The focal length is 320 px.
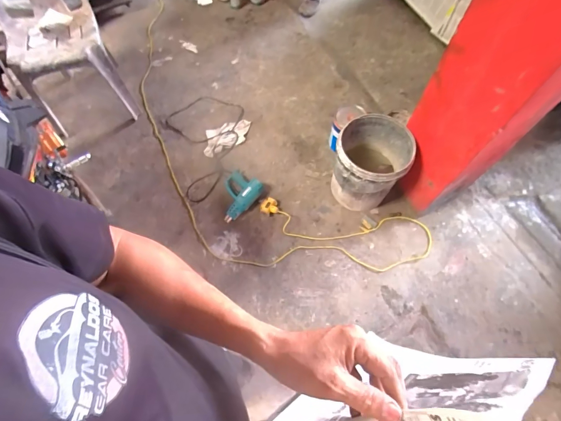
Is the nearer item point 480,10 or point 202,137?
point 480,10

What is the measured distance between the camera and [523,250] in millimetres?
1469

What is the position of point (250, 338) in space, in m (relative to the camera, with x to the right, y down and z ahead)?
(-0.031, 0.132, 0.335)

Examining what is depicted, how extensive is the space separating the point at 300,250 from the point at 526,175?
120.3cm

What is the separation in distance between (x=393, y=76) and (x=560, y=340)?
4.974 ft

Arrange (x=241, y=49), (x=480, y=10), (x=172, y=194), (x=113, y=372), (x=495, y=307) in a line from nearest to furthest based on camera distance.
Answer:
(x=113, y=372), (x=480, y=10), (x=495, y=307), (x=172, y=194), (x=241, y=49)

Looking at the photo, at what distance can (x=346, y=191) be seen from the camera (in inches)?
56.71

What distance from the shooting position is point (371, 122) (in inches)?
53.74

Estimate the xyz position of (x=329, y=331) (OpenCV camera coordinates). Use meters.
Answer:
(0.049, 0.122, 0.326)

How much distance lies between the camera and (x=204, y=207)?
60.97 inches

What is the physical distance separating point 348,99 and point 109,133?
51.61 inches

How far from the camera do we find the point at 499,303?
133.2 cm

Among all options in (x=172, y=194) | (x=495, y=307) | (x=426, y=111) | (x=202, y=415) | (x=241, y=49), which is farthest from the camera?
(x=241, y=49)

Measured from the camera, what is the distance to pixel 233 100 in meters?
1.806

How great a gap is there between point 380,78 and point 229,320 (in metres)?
1.963

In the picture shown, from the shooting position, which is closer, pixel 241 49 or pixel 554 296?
pixel 554 296

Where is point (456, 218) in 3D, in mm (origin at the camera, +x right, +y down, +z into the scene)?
(816, 36, 1507)

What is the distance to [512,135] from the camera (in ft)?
3.478

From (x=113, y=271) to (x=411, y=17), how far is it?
2222 mm

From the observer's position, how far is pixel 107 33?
1943 mm

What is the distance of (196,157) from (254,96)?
0.499 m

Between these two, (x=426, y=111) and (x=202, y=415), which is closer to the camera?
(x=202, y=415)

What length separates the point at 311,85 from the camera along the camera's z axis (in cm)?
179.7
